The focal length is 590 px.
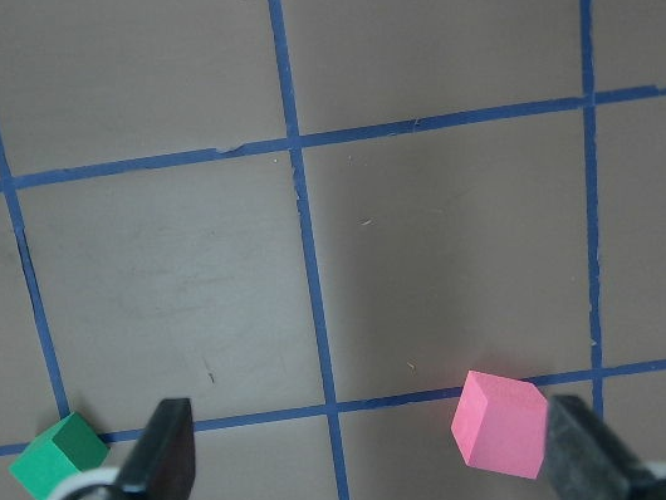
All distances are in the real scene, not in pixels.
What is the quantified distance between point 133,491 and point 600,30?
480mm

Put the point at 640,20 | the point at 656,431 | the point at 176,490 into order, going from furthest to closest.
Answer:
the point at 656,431
the point at 640,20
the point at 176,490

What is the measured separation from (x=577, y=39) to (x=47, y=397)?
1.750 feet

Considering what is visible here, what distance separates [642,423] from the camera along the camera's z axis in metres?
0.529

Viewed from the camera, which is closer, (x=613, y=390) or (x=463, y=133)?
(x=463, y=133)

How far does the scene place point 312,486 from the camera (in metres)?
0.536

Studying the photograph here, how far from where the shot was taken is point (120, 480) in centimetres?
10.8

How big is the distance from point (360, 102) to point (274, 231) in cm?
12.5

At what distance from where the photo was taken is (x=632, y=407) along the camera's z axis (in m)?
0.526

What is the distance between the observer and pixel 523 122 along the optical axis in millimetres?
473

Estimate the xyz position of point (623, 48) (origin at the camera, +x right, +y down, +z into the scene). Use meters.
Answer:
(0.227, -0.157, 0.464)

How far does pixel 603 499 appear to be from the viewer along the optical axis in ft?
0.369

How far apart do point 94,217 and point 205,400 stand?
0.600 feet

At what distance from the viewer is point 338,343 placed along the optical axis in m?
0.508

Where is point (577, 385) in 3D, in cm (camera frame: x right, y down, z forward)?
(21.7, 12.0, 52.0)

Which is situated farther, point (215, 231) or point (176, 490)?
point (215, 231)

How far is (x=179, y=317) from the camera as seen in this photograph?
0.500 metres

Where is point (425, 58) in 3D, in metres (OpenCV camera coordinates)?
(0.072, -0.149, 0.462)

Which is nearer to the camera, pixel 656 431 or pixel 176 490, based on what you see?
pixel 176 490

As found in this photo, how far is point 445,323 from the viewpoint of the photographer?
1.661 ft

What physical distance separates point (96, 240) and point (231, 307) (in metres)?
0.125

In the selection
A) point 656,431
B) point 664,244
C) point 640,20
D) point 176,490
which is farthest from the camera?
point 656,431

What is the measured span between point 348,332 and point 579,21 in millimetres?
308
